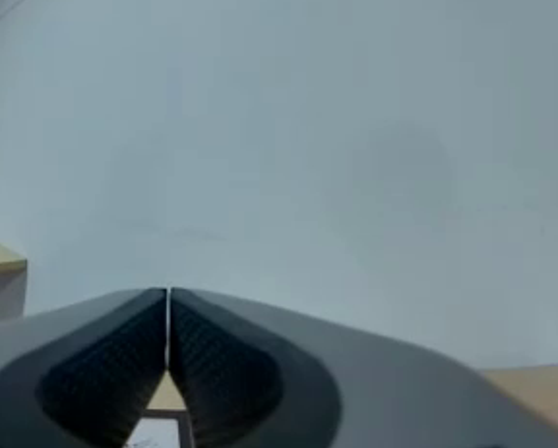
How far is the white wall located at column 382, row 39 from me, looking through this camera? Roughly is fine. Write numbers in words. Five hundred seven millimetres.
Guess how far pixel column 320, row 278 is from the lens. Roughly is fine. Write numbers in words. Five hundred eighty-four millimetres.
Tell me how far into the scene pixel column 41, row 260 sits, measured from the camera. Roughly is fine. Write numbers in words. Seven hundred seventy-three millimetres.
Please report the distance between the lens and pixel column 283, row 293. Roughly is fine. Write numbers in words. Six hundred one millimetres.
